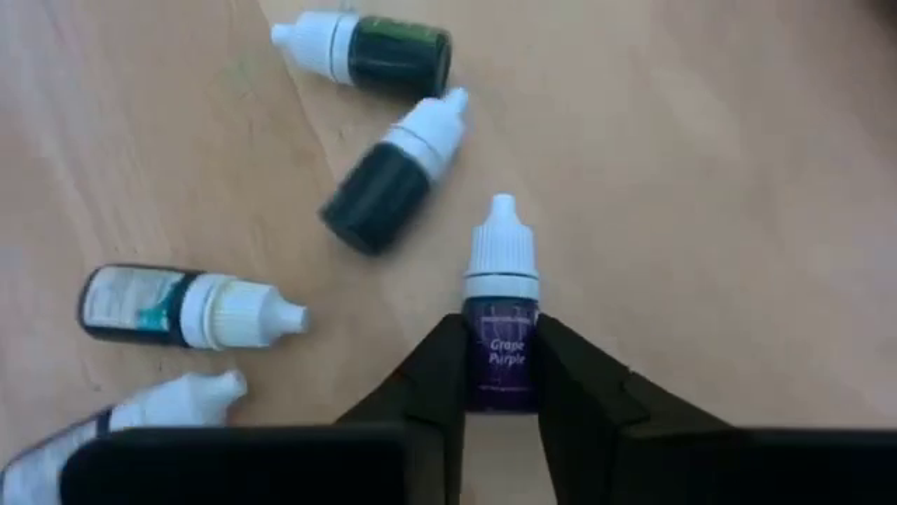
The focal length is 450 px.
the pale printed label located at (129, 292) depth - 98 millimeters
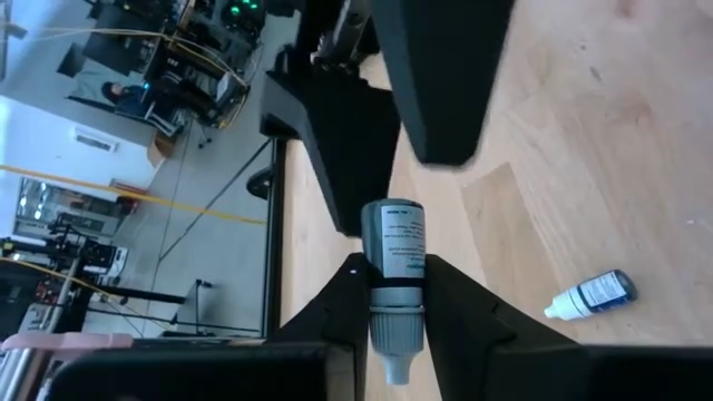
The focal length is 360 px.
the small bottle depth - 198 millimeters
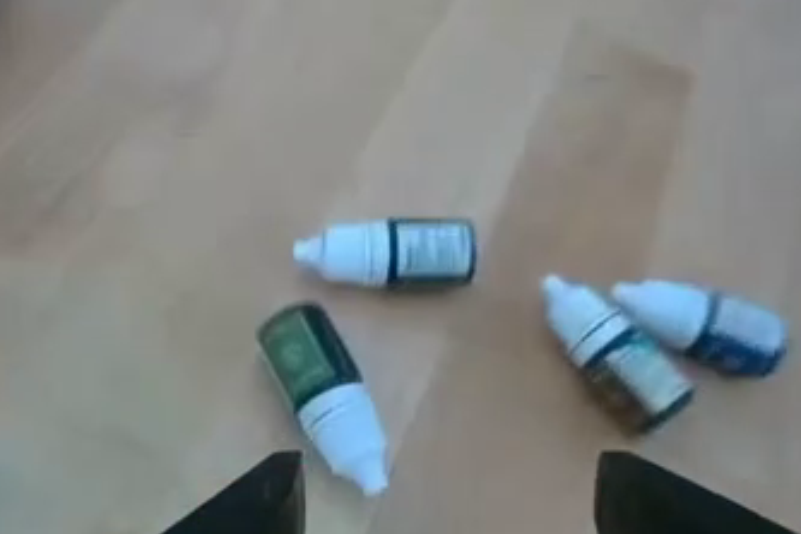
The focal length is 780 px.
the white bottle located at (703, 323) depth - 213 millimeters
